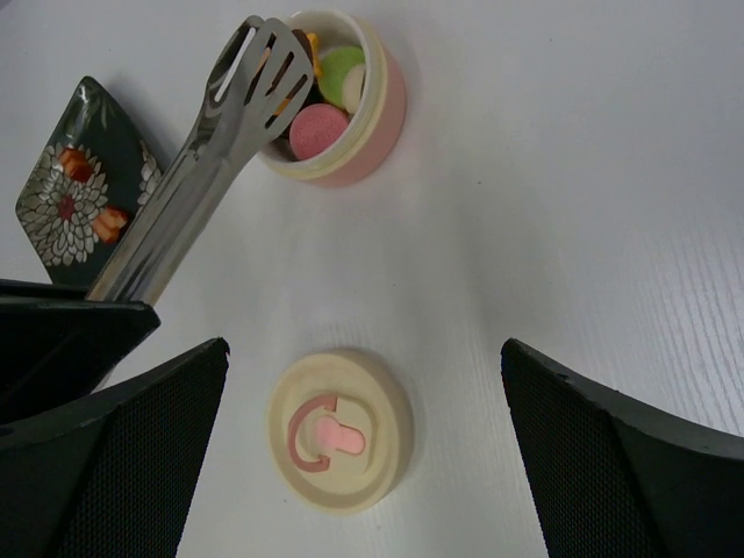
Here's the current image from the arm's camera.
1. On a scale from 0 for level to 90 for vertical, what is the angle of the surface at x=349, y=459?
11 deg.
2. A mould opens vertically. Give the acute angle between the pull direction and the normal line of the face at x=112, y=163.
2 deg.
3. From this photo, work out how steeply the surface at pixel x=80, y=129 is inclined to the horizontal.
28 deg.
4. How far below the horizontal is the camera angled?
63 deg.
